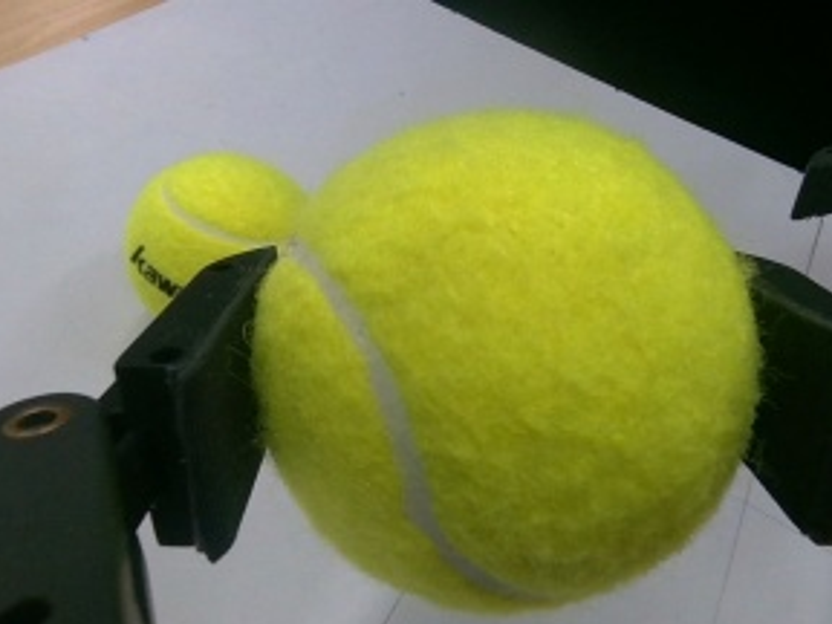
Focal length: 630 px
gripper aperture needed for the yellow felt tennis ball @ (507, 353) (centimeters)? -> That'd be about 6.8 centimeters.
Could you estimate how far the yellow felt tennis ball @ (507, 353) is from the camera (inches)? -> I'd estimate 2.8 inches.
